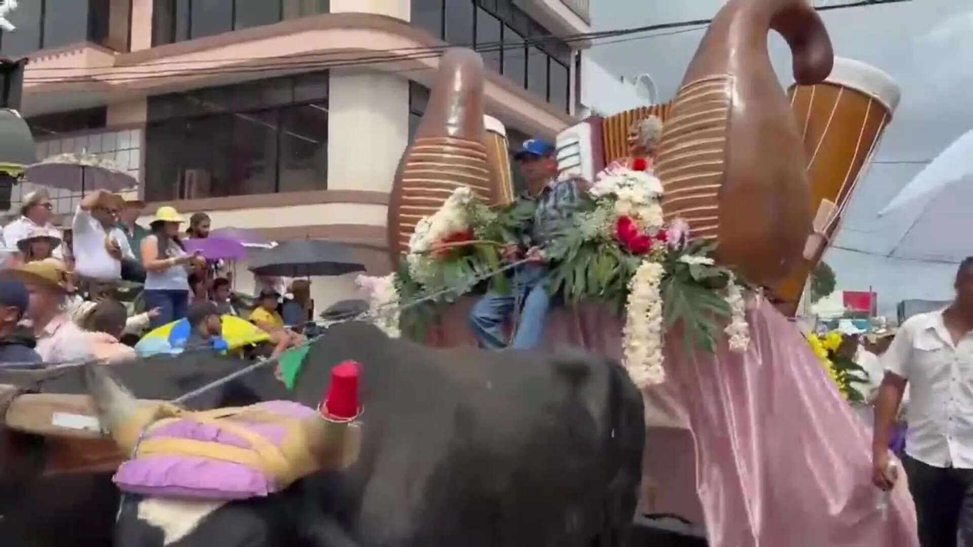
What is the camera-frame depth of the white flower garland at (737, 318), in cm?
455.5
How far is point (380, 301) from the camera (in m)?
5.531
